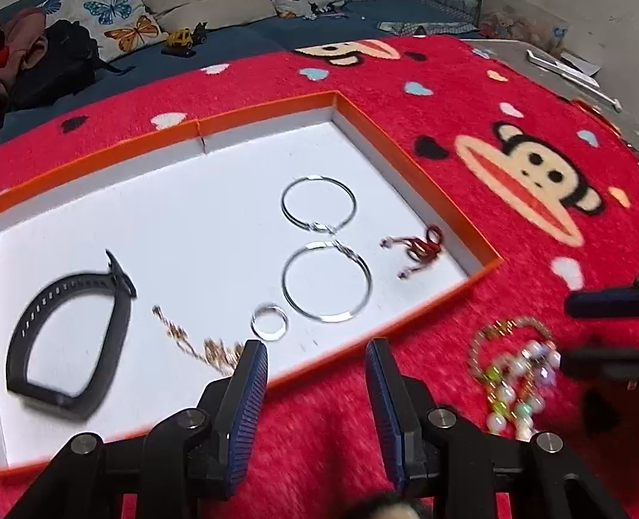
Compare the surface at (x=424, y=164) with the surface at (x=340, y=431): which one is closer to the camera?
the surface at (x=340, y=431)
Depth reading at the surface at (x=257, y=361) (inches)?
around 4.3 inches
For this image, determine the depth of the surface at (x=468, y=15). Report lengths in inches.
around 61.3 inches
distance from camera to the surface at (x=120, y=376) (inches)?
around 6.3 inches
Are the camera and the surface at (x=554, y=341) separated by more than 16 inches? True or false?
false
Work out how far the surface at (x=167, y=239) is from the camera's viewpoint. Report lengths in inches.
around 8.4 inches
